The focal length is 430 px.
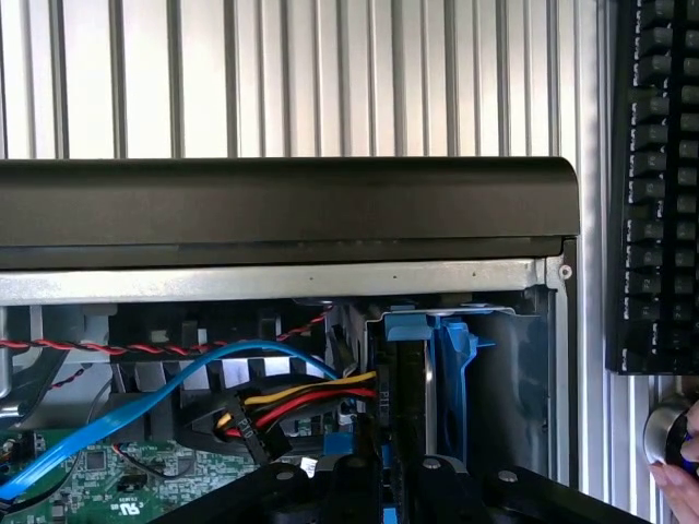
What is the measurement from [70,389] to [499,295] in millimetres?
286

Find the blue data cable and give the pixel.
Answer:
(131,409)

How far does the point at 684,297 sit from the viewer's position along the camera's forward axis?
30.3cm

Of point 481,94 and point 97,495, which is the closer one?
point 97,495

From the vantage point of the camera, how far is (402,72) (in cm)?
31.9

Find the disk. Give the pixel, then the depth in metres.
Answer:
(409, 383), 0.164 metres

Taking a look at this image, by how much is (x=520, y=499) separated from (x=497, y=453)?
124 mm

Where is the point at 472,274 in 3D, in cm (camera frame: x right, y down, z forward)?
(4.3, 0.3, 14.8)

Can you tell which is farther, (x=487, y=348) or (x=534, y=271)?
(x=487, y=348)

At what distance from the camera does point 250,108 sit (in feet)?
1.02

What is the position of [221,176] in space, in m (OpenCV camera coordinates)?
(-0.043, -0.030, 0.143)

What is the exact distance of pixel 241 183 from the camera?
14.2 cm

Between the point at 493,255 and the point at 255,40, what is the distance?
255mm

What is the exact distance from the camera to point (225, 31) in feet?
1.01

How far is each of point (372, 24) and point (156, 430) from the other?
0.997ft

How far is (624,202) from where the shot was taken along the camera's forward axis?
31.3 cm

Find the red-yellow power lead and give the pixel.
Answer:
(297, 401)

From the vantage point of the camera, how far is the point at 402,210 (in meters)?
0.14

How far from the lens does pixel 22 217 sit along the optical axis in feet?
0.45

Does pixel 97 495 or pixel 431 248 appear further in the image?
pixel 97 495
